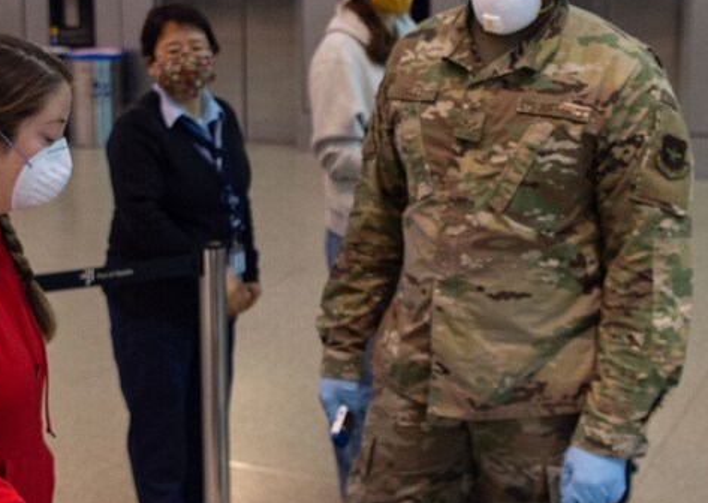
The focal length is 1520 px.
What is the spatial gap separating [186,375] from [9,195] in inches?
79.9

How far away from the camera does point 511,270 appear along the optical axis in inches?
105

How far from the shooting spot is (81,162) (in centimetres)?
1169

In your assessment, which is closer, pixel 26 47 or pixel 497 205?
pixel 26 47

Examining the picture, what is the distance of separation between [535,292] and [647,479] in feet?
7.77

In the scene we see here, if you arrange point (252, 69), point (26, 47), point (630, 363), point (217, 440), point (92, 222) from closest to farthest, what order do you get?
point (26, 47), point (630, 363), point (217, 440), point (92, 222), point (252, 69)

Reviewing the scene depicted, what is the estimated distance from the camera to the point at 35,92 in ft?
6.39

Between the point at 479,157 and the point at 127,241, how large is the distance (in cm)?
147

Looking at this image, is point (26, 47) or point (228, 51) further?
point (228, 51)

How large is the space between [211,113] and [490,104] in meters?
1.47

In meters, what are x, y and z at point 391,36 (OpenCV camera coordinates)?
(0.11, -0.61, 4.38)

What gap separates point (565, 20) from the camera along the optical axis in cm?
266

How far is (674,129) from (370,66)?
6.03 ft

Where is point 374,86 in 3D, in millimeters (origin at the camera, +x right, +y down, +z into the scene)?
(59, -467, 4338)

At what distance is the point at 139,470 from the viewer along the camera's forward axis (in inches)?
157

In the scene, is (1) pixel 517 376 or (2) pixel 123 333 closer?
(1) pixel 517 376

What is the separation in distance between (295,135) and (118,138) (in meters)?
8.90

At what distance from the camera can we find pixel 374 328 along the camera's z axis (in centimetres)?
298

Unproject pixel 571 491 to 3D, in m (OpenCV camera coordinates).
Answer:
(0.38, 0.42, 2.61)

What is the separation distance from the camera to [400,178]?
2.85 metres

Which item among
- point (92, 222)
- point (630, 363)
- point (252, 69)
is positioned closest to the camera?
point (630, 363)

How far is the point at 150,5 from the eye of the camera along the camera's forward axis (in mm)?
12407

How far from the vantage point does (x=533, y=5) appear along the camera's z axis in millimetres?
2608
